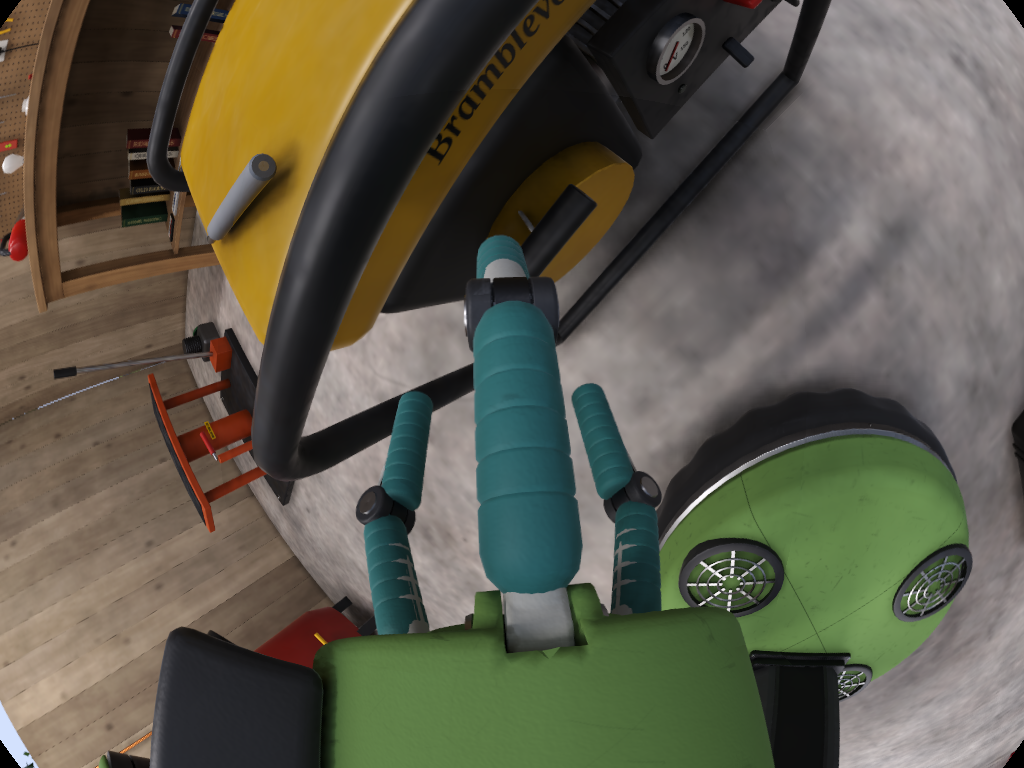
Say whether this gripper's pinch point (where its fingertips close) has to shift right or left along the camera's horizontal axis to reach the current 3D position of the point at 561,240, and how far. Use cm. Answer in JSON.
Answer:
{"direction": "right", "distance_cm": 3.9}

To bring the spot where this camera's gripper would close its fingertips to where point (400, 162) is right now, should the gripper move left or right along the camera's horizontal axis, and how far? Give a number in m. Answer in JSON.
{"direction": "left", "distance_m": 0.028}

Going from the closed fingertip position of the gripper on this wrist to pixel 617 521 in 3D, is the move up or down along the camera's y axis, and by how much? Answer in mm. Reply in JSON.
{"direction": "down", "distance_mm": 47}

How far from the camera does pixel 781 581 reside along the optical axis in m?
0.32

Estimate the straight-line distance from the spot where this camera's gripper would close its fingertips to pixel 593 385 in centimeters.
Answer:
3.9

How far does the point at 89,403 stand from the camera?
4.184ft

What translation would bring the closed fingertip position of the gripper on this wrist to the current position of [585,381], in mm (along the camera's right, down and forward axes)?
(131, -1, 514)

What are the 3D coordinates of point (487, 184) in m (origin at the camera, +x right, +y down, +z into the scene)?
(-0.019, -0.157, 0.268)

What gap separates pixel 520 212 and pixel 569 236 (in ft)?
0.22

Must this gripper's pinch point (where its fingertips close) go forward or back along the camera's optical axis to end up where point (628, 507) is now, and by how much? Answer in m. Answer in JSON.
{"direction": "back", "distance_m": 0.022}

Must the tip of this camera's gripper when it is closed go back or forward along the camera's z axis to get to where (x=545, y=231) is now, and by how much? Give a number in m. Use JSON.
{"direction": "forward", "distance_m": 0.126}

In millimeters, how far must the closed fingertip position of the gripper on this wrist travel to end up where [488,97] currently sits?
143

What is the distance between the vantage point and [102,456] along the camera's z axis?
121.5 centimetres

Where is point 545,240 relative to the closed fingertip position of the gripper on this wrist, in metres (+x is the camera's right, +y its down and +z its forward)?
(0.028, -0.101, 0.129)

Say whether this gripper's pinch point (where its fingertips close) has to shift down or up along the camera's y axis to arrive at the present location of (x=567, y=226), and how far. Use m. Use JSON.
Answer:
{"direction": "up", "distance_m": 0.109}

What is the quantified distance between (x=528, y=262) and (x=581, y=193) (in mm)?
65

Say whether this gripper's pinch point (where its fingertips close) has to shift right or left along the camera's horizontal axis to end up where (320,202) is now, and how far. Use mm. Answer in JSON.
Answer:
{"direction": "left", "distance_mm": 54}

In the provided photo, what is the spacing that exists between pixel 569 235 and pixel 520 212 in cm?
6.7

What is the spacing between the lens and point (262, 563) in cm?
160.0

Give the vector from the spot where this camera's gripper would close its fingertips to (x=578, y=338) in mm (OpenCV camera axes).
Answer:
(116, -74, 498)
